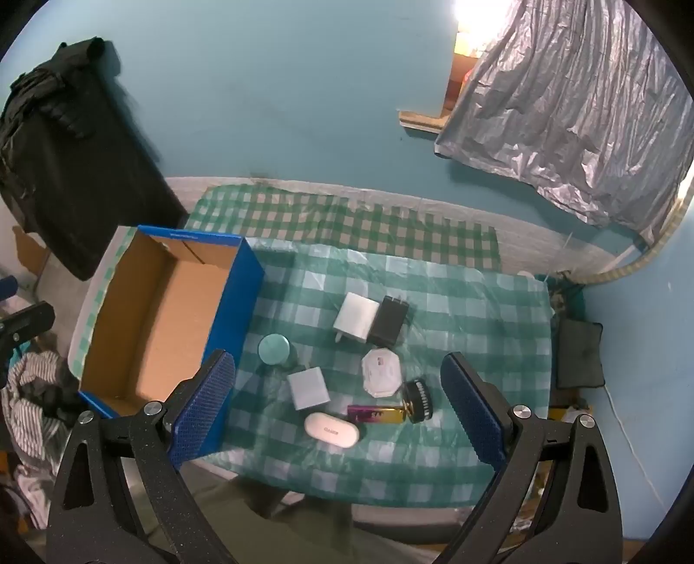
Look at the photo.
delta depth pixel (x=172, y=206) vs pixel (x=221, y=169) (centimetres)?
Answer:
Around 20.2 centimetres
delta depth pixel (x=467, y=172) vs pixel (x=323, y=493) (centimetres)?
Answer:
Around 40.1 centimetres
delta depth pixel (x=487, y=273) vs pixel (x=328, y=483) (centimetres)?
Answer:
Around 12.0 centimetres
